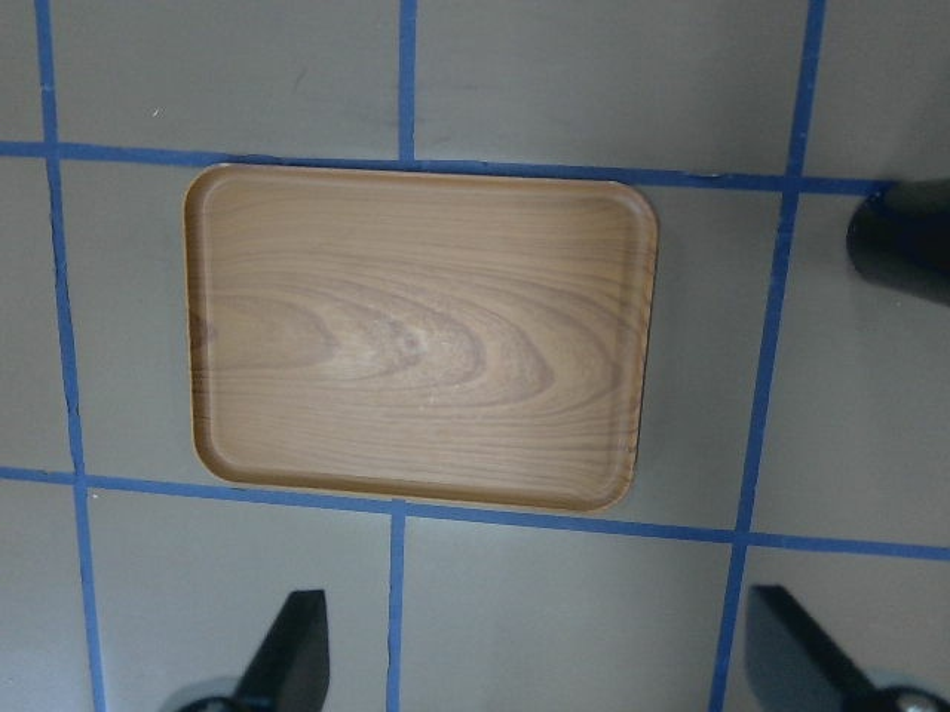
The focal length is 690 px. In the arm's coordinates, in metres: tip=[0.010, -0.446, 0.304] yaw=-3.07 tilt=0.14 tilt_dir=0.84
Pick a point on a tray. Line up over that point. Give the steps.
Tray: at (410, 334)
Spot straight below the gripper: (542, 352)
Error right in the picture ≈ -0.089 m
Error up in the picture ≈ 0.012 m
Picture right, in the arm's axes = (cos(yaw), sin(yaw)) = (cos(-3.07), sin(-3.07)) = (-0.997, -0.072)
Picture up, in the arm's axes = (-sin(yaw), cos(yaw)) = (0.072, -0.997)
Move = error right × picture right + error up × picture up = -0.089 × (-0.997, -0.072) + 0.012 × (0.072, -0.997) = (0.090, -0.006) m
Target = tip + move = (0.010, -0.446) + (0.090, -0.006) = (0.100, -0.452) m
Distance to move = √(0.090² + (-0.006)²) = 0.090 m
Already lined up (within 0.02 m)? 0.090 ≥ 0.02, so no
